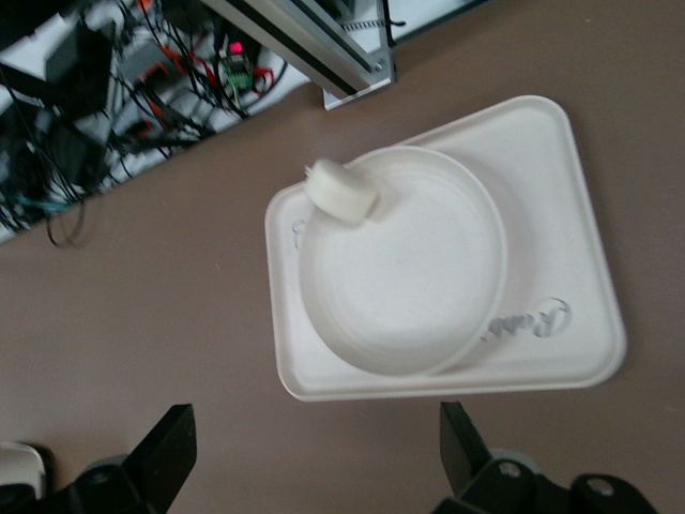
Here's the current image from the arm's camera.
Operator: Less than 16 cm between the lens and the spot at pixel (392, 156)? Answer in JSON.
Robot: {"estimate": false}
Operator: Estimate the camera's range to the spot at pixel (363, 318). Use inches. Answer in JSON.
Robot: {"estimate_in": 15.4}
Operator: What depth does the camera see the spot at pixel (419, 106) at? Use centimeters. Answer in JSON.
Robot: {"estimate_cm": 38.5}
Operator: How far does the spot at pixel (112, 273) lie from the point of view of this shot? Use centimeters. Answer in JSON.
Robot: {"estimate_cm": 66.2}
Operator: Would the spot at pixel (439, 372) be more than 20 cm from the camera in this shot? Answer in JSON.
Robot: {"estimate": true}
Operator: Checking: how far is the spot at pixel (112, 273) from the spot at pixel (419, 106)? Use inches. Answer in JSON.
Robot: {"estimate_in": 21.6}
